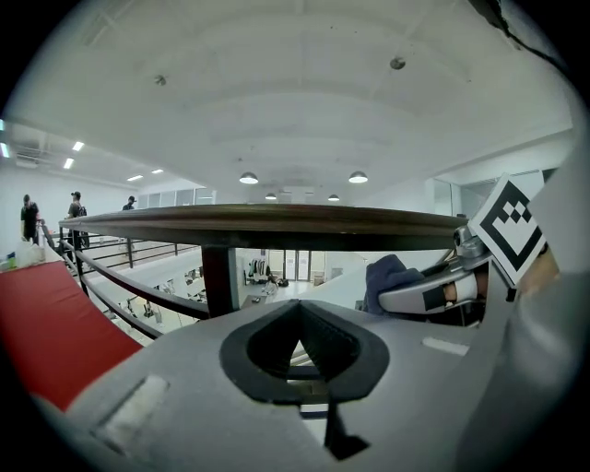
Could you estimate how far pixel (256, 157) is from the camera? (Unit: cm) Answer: around 454 centimeters
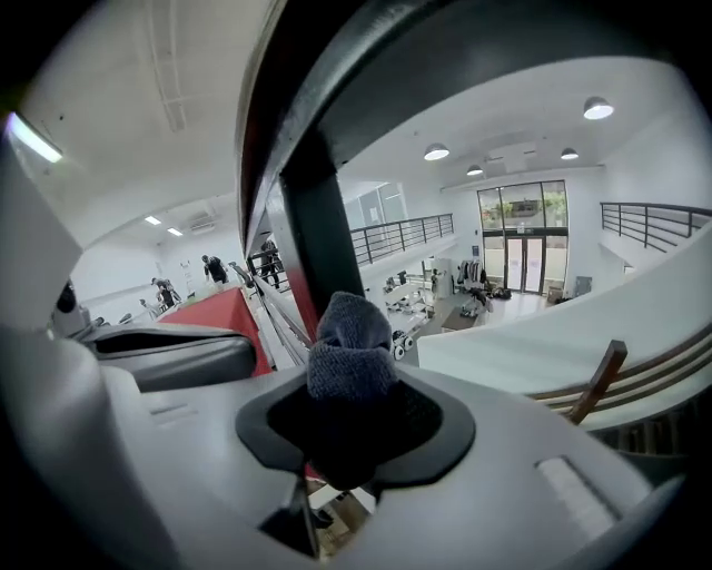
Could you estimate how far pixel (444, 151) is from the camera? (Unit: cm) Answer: around 252 centimeters
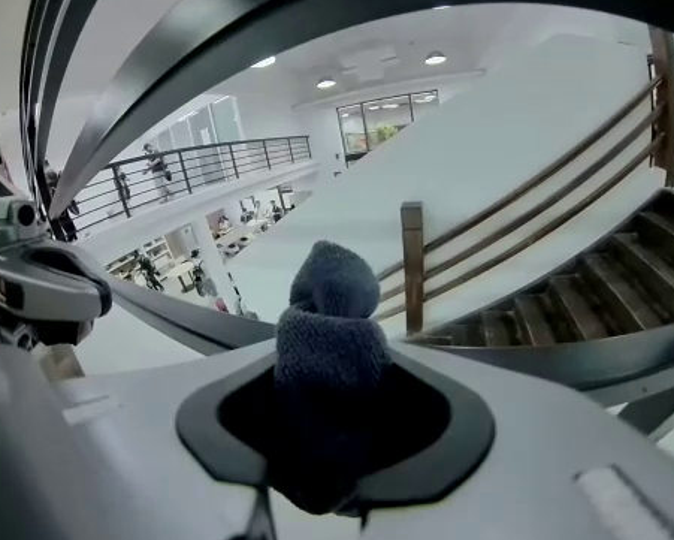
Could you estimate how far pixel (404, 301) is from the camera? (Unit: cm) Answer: around 189 centimeters
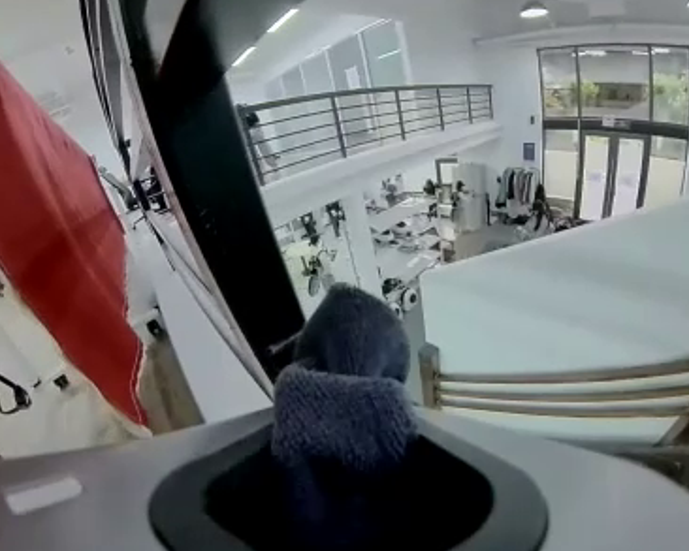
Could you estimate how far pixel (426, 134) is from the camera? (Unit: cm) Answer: around 481 centimeters
